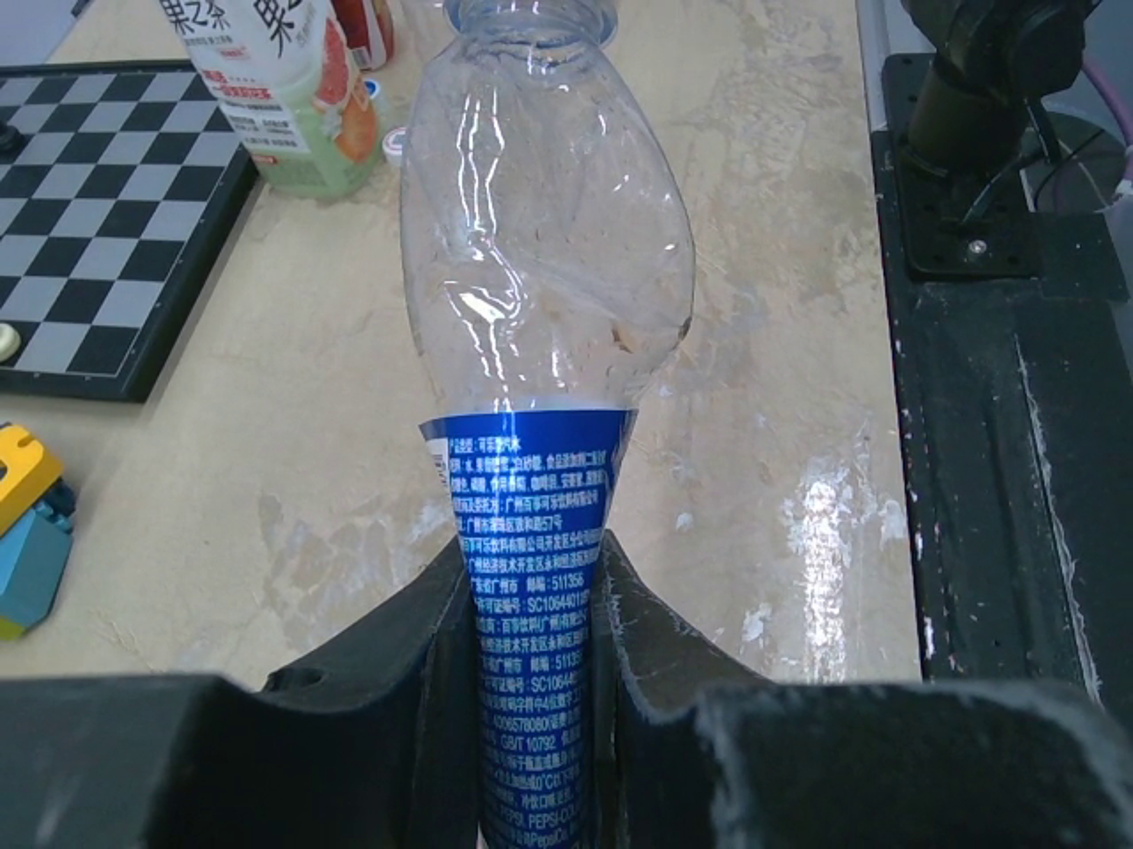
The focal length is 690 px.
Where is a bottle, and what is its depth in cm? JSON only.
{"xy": [277, 66], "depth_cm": 39.6}
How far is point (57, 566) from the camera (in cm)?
36.1
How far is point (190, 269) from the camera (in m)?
0.441
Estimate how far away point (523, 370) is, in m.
0.101
